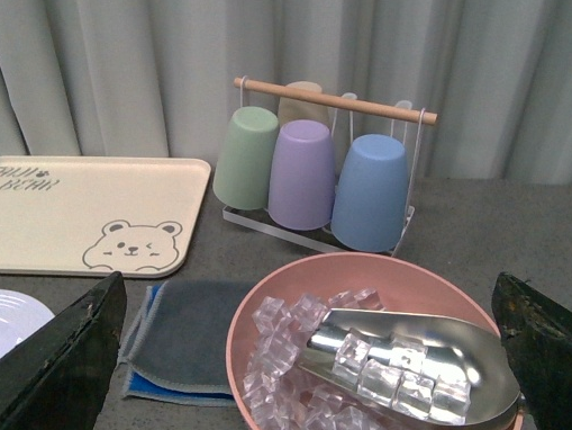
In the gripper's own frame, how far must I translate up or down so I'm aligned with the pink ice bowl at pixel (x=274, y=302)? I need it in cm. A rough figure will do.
down by 20 centimetres

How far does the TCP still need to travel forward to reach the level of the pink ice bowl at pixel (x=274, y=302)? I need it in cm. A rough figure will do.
19 centimetres

